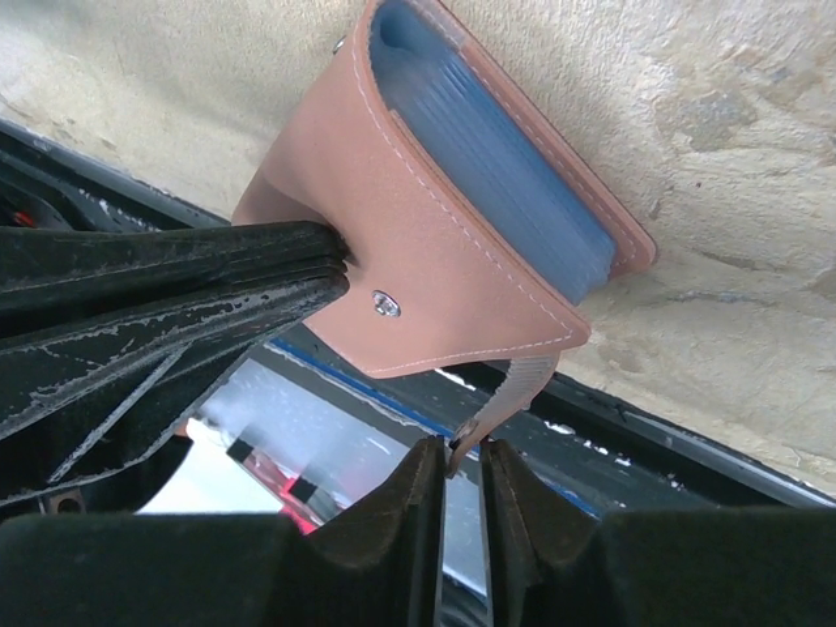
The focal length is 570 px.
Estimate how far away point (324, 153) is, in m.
0.113
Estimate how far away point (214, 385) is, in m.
0.148
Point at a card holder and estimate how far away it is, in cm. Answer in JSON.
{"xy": [417, 157], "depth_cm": 9.7}
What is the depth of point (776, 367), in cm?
13.0
